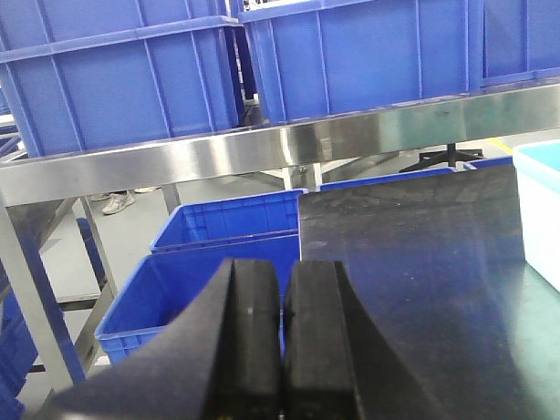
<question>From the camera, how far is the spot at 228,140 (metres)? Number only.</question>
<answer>0.61</answer>
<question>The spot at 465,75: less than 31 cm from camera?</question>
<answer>no</answer>
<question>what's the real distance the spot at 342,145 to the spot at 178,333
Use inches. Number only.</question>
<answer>22</answer>
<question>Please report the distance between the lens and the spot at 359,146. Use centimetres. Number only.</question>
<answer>61</answer>
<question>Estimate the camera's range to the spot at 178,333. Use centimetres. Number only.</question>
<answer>8</answer>
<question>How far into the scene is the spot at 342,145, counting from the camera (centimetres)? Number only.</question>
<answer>61</answer>
